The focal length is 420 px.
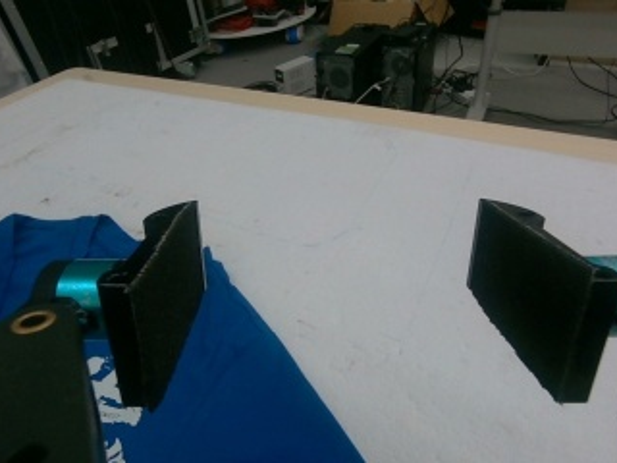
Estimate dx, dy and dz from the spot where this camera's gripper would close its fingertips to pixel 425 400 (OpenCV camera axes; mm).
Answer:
(57, 81, 111)

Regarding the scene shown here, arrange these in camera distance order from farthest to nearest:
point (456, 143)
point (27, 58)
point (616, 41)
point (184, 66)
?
point (184, 66) > point (27, 58) > point (616, 41) > point (456, 143)

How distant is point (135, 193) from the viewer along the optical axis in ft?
1.318

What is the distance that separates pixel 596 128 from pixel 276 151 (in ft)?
5.775

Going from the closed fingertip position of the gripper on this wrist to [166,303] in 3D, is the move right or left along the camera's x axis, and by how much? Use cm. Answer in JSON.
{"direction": "left", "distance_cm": 3.3}

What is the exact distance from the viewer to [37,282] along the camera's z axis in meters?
0.079

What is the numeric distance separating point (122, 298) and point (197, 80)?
8.661ft

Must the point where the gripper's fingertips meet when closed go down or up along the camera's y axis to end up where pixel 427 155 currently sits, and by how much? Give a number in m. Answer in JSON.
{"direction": "up", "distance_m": 0.082}

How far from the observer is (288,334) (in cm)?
26.4

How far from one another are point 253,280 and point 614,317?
0.812 feet

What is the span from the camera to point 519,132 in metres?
0.430

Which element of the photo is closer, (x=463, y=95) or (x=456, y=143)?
(x=456, y=143)

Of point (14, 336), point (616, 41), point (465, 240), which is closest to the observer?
point (14, 336)

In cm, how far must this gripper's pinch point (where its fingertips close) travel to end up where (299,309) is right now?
17.2

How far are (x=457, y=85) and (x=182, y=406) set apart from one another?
205.9cm

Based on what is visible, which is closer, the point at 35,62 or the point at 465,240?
the point at 465,240

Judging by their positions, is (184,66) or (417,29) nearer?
(417,29)

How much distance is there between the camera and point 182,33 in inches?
96.21

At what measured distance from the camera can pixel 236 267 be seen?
1.028 ft

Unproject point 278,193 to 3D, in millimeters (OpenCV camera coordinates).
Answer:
(-27, -34, 380)

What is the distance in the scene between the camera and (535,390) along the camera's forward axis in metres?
0.221

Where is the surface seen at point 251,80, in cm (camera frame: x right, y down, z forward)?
(-32.9, -87.1, 239.6)

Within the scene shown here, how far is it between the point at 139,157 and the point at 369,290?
12.25 inches

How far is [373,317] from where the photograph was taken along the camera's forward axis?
0.269 meters

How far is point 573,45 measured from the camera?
5.038 ft

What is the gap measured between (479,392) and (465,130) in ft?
0.977

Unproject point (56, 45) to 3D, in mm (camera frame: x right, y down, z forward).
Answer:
(-1084, -802, 1751)
